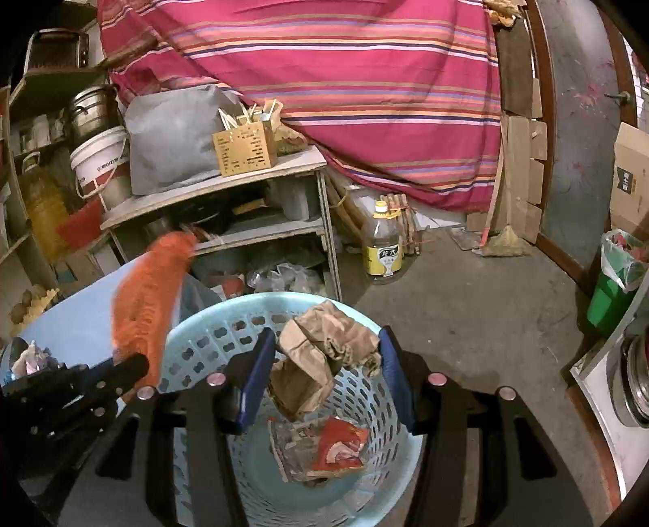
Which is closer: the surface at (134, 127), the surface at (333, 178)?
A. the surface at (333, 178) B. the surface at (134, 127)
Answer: B
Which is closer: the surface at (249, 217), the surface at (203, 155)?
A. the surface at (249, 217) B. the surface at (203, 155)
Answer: B
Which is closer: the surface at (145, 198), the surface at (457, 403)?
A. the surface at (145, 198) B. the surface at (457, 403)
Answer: B
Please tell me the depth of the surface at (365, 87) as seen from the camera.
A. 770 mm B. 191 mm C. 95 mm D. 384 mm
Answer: A
